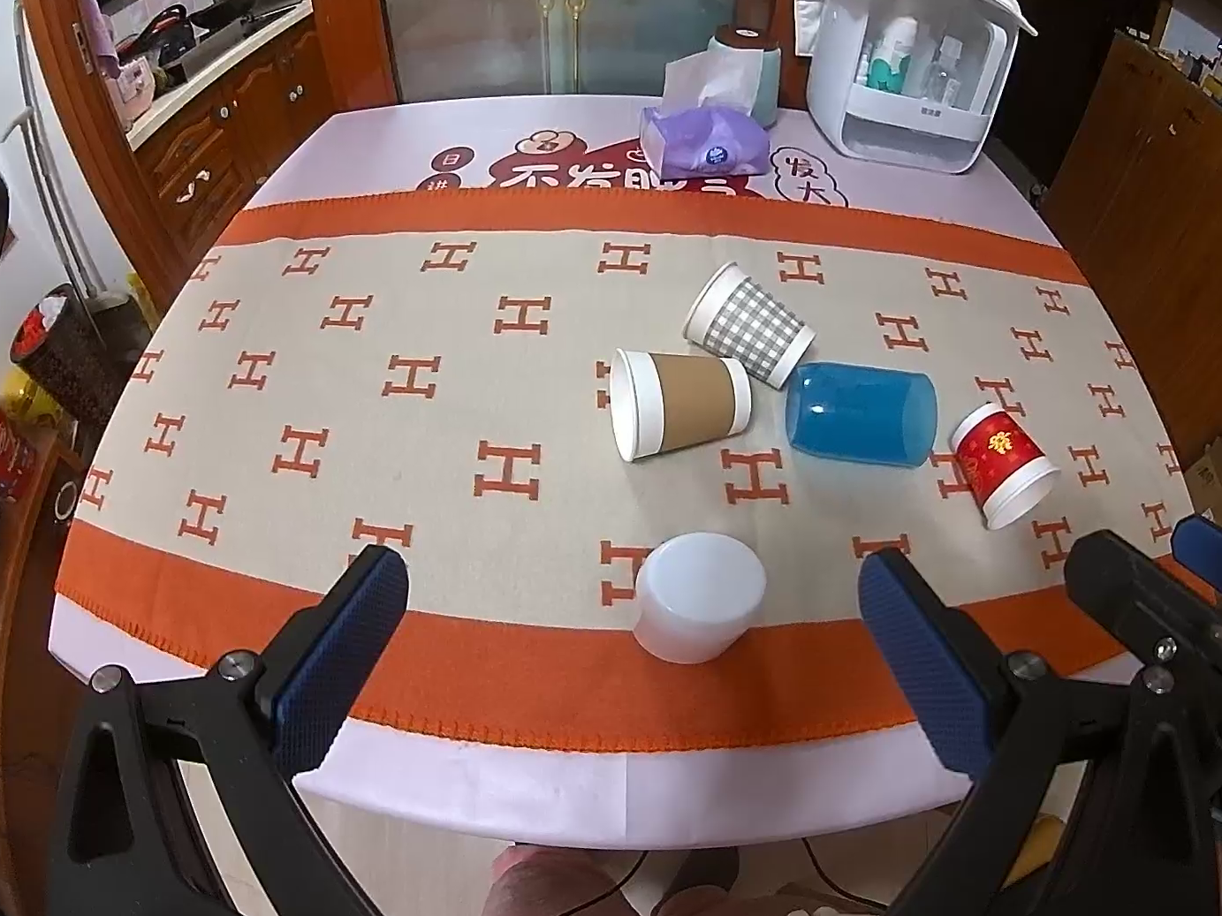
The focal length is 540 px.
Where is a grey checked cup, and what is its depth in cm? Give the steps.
Location: (749, 325)
Edge pixels: (699, 294), (800, 361)
Size in pixels = sqrt((800 - 699)^2 + (361 - 294)^2) = 121 px
True size ≈ 8.8 cm
Distance from the camera = focal length * true size / size in pixels = 540 * 8.8 / 121 = 39.3 cm
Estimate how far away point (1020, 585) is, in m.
0.32
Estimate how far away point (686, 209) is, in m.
0.56
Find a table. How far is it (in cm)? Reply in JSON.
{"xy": [562, 778], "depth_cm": 25.0}
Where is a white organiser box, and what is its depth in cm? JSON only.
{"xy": [907, 60], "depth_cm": 55.3}
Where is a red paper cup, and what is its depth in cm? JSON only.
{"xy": [1004, 465], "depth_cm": 32.1}
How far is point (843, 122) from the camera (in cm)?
62.4
